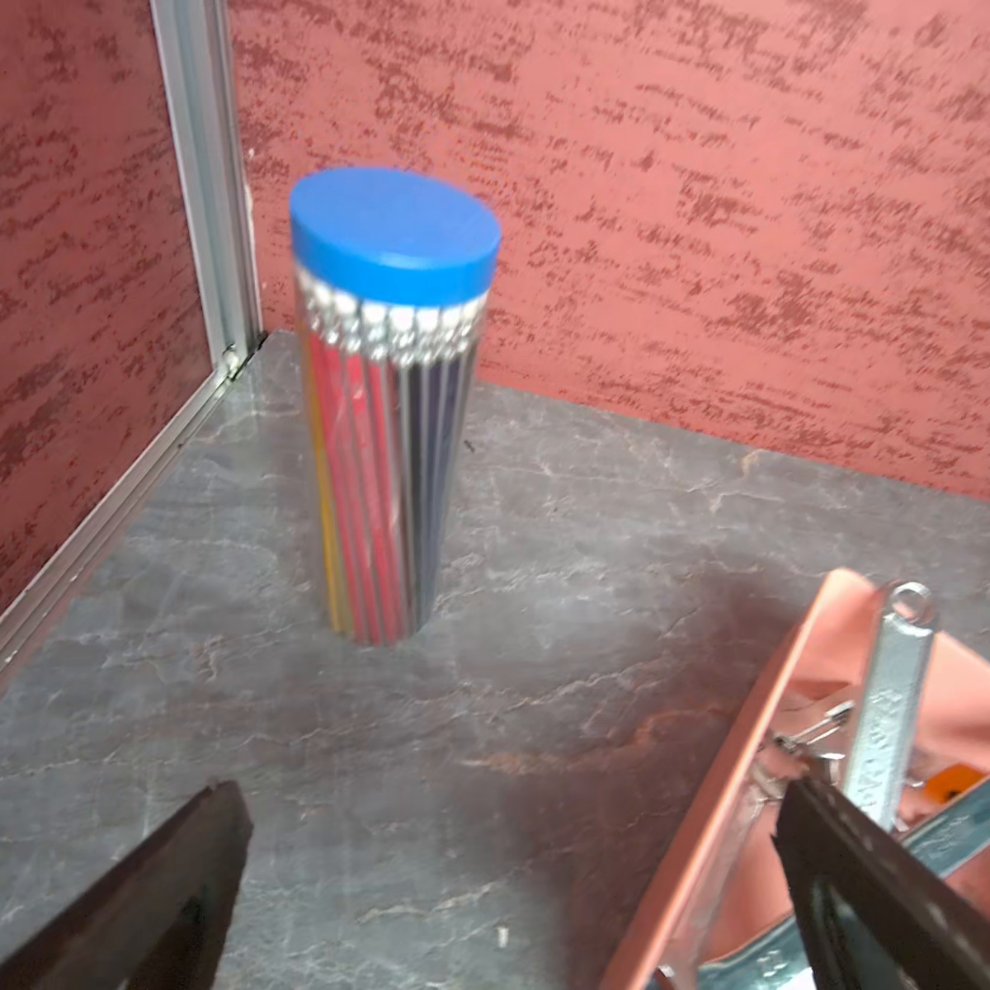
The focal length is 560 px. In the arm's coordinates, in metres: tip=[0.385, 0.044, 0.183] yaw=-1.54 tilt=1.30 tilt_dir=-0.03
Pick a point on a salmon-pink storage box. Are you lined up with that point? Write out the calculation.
Salmon-pink storage box: pixel (983, 716)
Going straight down, the gripper lands at: (417, 982)
Offset right in the picture ~ 0.262 m
Offset up in the picture ~ 0.093 m
Picture right, in the arm's axes = (cos(yaw), sin(yaw)) = (cos(-1.54), sin(-1.54)) = (0.031, -1.000)
Picture up, in the arm's axes = (-sin(yaw), cos(yaw)) = (1.000, 0.031)
Move = offset right * picture right + offset up * picture up = 0.262 * (0.031, -1.000) + 0.093 * (1.000, 0.031) = (0.101, -0.259) m
New position = tip + move = (0.385, 0.044) + (0.101, -0.259) = (0.486, -0.215) m
Length of the move = sqrt(0.101**2 + (-0.259)**2) = 0.278 m
Lined up (within 0.02 m)? 0.278 >= 0.02, so no
